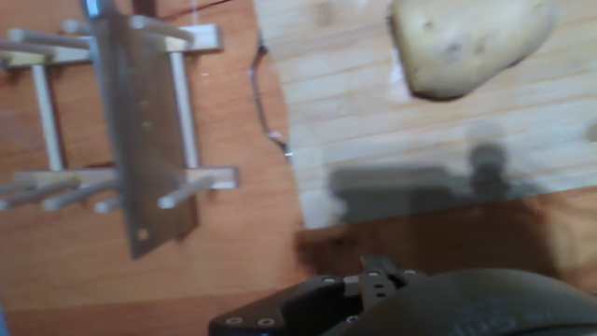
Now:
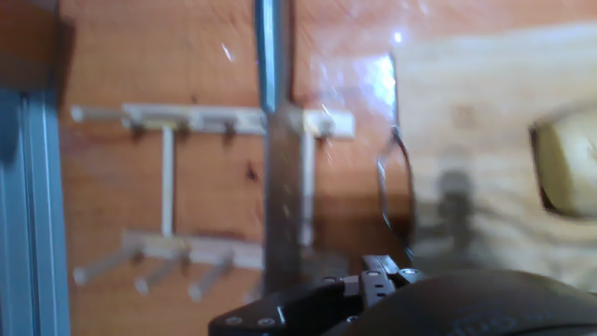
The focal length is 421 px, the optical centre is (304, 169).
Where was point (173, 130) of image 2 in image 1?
[44, 65]
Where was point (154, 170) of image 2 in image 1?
[35, 109]
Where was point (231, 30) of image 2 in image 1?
out of view
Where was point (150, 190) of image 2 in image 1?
[35, 130]
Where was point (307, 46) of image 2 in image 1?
out of view
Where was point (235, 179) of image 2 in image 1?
hidden
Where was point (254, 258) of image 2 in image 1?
hidden
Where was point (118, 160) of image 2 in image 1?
[0, 103]
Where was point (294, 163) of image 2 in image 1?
[158, 80]
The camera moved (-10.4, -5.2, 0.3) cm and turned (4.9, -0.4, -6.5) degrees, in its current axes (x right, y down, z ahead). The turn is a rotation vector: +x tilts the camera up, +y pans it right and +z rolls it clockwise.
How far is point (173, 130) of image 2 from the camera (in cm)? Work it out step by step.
In image 1: (44, 65)
Lens distortion: small
Corrected for the turn = (44, 65) rotated by (-4.9, 0.4, 6.5) degrees = (64, 75)
Shift in x = 64 - 173 = -109 px
Pixels from centre = 64 - 304 = -240 px
Depth = (focal length * move right - pixels from centre * move ahead) / shift = (421 * (-10.4) - (-240) * 0.3) / (-109) = (-4378.4 - (-72)) / (-109) = -4306.4 / (-109) = 39.5 cm
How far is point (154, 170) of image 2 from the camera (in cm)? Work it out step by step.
In image 1: (35, 109)
Lens distortion: small
Corrected for the turn = (35, 109) rotated by (-4.9, 0.4, 6.5) degrees = (49, 116)
Shift in x = 49 - 154 = -105 px
Pixels from centre = 49 - 304 = -255 px
Depth = (focal length * move right - pixels from centre * move ahead) / shift = (421 * (-10.4) - (-255) * 0.3) / (-105) = (-4378.4 - (-76.5)) / (-105) = -4301.9 / (-105) = 41.0 cm
